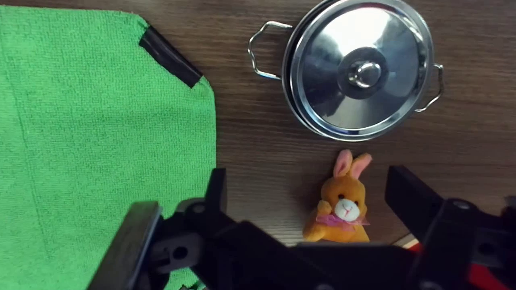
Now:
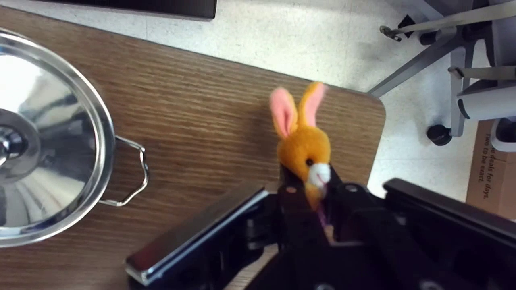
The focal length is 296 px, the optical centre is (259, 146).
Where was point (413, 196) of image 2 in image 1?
on the gripper
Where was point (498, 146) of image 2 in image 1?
out of view
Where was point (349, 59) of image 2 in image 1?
out of view
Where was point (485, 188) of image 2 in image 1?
out of view
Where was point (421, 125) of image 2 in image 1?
out of view
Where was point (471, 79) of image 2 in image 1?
out of view
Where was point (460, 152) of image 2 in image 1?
out of view
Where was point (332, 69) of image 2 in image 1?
out of view
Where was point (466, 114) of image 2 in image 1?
out of view
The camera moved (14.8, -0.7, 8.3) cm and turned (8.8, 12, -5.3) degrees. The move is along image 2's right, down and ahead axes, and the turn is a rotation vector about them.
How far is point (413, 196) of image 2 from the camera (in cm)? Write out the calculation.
Match in image 1: it moves with the camera, so can't triangulate
Depth ≈ 12.1 cm
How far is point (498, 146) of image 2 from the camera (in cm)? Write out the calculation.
Match in image 1: out of view, so can't triangulate
Depth ≈ 65.6 cm
